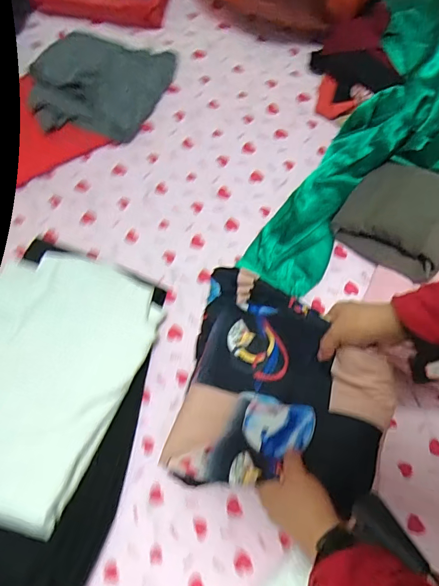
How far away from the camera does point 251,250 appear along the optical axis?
63.3 cm

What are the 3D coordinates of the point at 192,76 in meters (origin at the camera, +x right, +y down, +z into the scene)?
(-0.049, -0.399, 0.742)

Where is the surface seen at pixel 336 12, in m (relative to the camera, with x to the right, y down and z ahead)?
(0.205, -0.489, 0.705)

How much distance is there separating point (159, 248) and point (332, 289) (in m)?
0.278

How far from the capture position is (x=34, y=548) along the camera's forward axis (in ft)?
1.540

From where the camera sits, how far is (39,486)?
0.478 m

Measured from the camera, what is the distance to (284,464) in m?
0.428

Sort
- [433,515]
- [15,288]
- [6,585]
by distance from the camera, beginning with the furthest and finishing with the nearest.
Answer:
1. [15,288]
2. [433,515]
3. [6,585]

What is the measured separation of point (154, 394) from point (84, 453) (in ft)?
0.373

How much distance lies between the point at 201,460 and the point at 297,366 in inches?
6.83

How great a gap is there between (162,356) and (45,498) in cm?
22.1

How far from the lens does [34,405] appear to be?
0.521 meters

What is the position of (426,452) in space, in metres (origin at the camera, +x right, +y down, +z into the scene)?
(0.270, 0.208, 0.527)

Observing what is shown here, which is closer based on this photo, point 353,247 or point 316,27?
point 353,247

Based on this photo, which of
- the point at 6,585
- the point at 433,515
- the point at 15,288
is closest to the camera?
the point at 6,585

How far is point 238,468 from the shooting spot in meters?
0.440

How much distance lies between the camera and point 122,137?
2.256 ft

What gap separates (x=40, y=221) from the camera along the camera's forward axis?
2.115 feet

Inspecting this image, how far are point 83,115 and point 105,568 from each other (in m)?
0.658

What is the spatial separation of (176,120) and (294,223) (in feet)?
0.926

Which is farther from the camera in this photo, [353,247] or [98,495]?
[353,247]

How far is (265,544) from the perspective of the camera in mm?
502

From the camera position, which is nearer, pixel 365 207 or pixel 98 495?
pixel 98 495
